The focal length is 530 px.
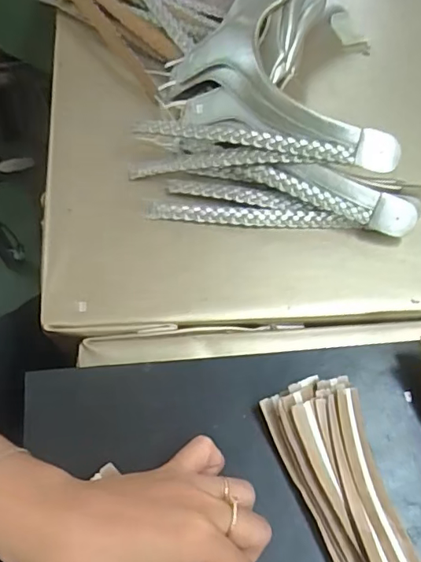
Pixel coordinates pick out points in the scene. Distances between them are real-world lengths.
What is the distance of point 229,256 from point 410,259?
0.463 ft

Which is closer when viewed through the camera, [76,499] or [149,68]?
[76,499]

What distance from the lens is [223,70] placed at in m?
0.442

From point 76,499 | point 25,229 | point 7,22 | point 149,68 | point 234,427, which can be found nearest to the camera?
point 76,499

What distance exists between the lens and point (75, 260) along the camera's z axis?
40.8 centimetres

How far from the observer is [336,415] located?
0.316 m

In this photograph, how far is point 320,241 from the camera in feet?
1.369

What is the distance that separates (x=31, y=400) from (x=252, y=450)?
147 mm

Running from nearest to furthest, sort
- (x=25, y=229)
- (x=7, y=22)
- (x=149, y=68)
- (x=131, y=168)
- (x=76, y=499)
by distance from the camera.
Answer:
(x=76, y=499), (x=131, y=168), (x=149, y=68), (x=7, y=22), (x=25, y=229)

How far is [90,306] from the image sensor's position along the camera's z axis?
1.277ft

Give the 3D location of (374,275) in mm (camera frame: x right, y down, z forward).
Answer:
(127, -4, 405)

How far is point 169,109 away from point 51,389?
249 mm

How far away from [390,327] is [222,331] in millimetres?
129

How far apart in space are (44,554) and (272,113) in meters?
0.331

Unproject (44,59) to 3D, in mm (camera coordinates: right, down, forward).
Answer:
(-242, -319, 836)

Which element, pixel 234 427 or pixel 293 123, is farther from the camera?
pixel 293 123

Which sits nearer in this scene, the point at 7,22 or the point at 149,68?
the point at 149,68

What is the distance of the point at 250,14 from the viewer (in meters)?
0.441

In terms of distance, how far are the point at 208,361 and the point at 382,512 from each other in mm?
145

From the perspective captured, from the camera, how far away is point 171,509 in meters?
0.249

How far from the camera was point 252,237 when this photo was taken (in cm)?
41.7

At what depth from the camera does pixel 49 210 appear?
42.9 cm

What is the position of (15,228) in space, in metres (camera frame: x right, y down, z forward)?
(-0.449, -0.114, 1.266)
